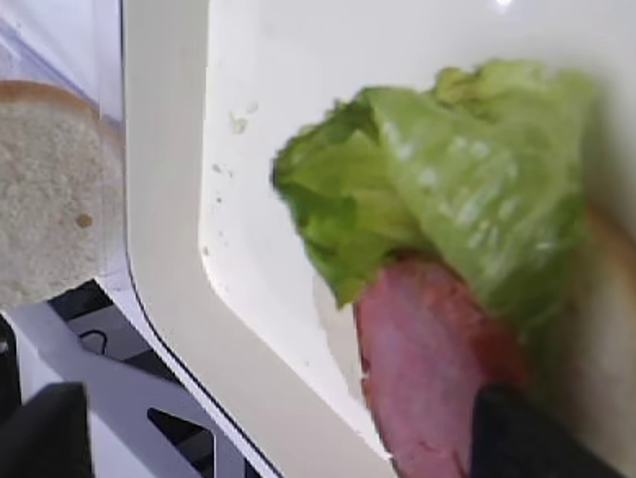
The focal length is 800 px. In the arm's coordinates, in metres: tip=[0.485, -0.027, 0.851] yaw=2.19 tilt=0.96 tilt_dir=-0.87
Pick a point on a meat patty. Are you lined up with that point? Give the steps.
Meat patty: pixel (432, 347)
Where the gripper would land, going straight down: (472, 357)
Offset right in the image ≈ -0.011 m
Offset up in the image ≈ -0.005 m
Image right, in the arm's axes = (cos(yaw), sin(yaw)) = (cos(2.19), sin(2.19)) = (-0.580, 0.814)
Image up, in the arm's axes = (-sin(yaw), cos(yaw)) = (-0.814, -0.580)
Move = offset right × image right + offset up × image up = -0.011 × (-0.580, 0.814) + (-0.005) × (-0.814, -0.580) = (0.010, -0.006) m
Target = tip + move = (0.485, -0.027) + (0.010, -0.006) = (0.495, -0.033) m
Length of the move = √(0.010² + (-0.006)²) = 0.012 m
Lined up (within 0.02 m)? 0.012 < 0.02, so yes
